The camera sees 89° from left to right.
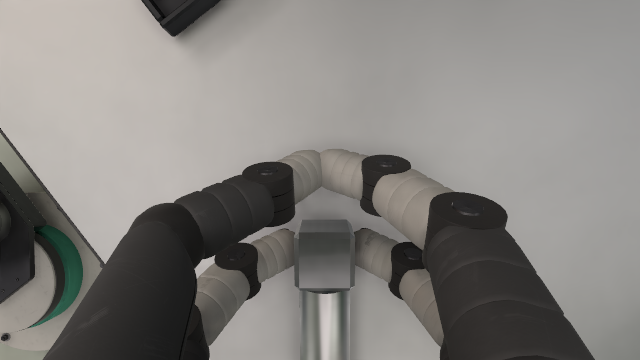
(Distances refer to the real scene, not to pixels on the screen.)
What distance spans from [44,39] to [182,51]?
72 millimetres

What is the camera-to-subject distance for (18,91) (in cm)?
17.1

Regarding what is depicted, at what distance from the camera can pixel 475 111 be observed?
16.7 centimetres

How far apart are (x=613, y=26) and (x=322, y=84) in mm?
150

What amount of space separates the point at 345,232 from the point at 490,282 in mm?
74

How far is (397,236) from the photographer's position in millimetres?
169

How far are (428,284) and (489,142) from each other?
0.309ft

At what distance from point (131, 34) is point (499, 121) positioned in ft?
0.636

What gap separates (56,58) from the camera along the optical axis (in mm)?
170

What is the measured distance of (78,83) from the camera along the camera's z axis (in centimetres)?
17.0

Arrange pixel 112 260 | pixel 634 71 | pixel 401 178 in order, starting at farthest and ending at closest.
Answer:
1. pixel 634 71
2. pixel 401 178
3. pixel 112 260

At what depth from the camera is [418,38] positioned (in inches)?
6.59

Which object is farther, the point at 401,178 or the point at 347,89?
the point at 347,89

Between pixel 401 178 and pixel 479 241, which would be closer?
pixel 479 241

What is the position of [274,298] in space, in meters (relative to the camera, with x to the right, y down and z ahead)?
(-0.024, 0.061, 0.170)

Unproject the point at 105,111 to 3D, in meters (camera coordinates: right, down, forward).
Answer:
(-0.111, -0.035, 0.170)

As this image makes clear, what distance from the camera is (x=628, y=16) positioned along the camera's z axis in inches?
6.53

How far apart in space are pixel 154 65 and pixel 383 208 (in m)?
0.143

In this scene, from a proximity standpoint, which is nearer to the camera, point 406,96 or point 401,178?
point 401,178

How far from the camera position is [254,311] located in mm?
170

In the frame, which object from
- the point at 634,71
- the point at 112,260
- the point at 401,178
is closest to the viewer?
the point at 112,260

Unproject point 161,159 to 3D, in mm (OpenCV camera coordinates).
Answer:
(-82, -11, 170)

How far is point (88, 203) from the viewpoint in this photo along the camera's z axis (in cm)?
17.1
